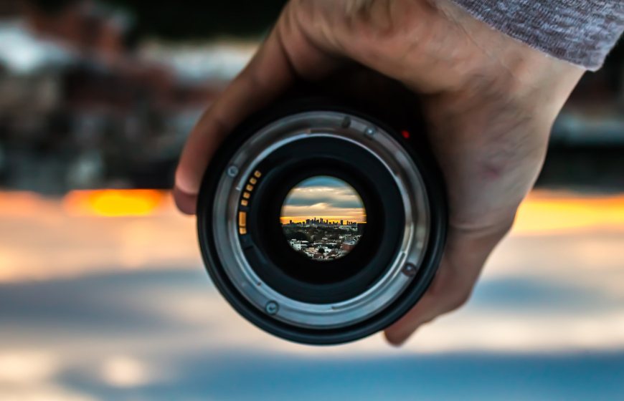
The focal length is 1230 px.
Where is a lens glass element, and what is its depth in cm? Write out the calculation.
Pixel: (323, 218)
Opposite edges: (303, 180), (343, 255)
Span in pixels = √((343 - 303)² + (255 - 180)²) = 85 px
Physical span ≈ 2.6 cm
Depth = focal length · physical span / span in pixels = 1230 · 2.6 / 85 = 37.6 cm
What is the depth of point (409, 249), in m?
0.362
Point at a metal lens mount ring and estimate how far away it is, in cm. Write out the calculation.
Pixel: (409, 229)
Opposite edges: (316, 111), (327, 328)
Span in pixels = √((327 - 316)² + (328 - 111)²) = 217 px
Physical span ≈ 6.4 cm
Depth = focal length · physical span / span in pixels = 1230 · 6.4 / 217 = 36.3 cm
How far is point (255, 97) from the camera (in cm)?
38.7
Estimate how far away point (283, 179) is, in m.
0.370
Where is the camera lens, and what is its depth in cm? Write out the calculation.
Pixel: (322, 222)
Opposite edges: (199, 205), (442, 237)
Span in pixels = √((442 - 199)² + (237 - 205)²) = 245 px
Physical span ≈ 7.2 cm
Depth = focal length · physical span / span in pixels = 1230 · 7.2 / 245 = 36.1 cm
